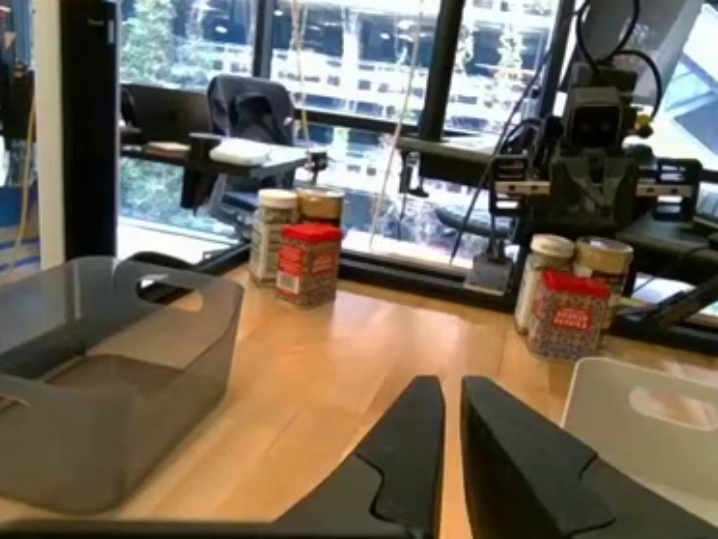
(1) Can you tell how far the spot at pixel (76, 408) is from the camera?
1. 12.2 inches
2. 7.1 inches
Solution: 1
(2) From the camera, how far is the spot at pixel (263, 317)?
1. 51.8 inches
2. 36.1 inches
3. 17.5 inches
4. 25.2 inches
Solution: 4
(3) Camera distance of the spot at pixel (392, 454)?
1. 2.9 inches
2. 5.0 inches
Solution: 1
